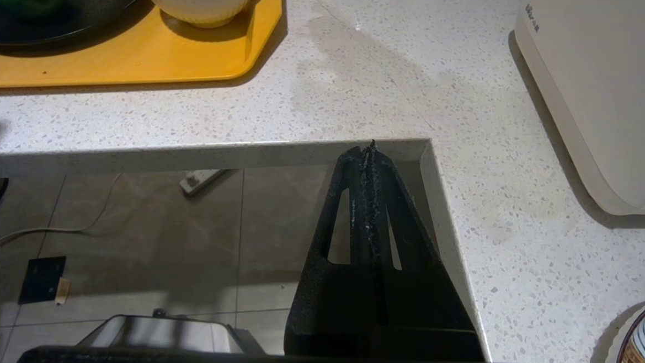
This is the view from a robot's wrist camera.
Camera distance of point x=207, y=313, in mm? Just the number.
1141
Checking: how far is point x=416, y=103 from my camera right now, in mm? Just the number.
315
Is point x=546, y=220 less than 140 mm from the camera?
No
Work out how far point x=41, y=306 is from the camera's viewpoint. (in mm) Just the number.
1146
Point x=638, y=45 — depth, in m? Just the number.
0.215
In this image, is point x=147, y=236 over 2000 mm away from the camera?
No
